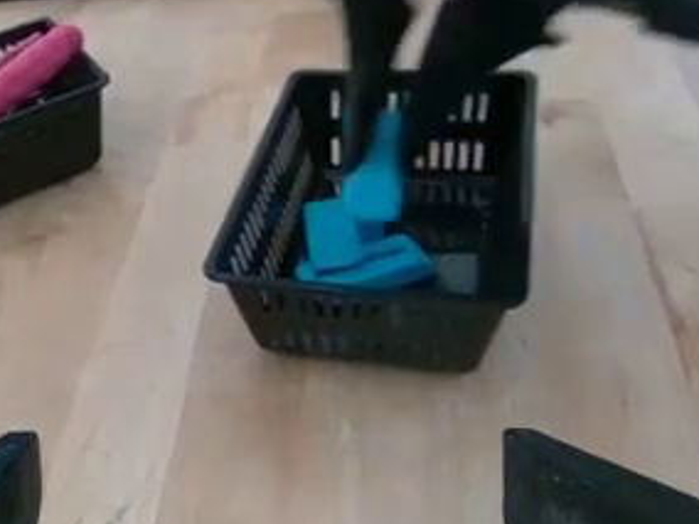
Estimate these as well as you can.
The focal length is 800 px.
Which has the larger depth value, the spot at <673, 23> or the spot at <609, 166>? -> spot at <609, 166>
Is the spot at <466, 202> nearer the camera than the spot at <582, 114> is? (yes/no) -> Yes
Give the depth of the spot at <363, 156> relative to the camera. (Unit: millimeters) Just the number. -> 339
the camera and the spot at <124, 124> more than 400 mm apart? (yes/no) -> Yes
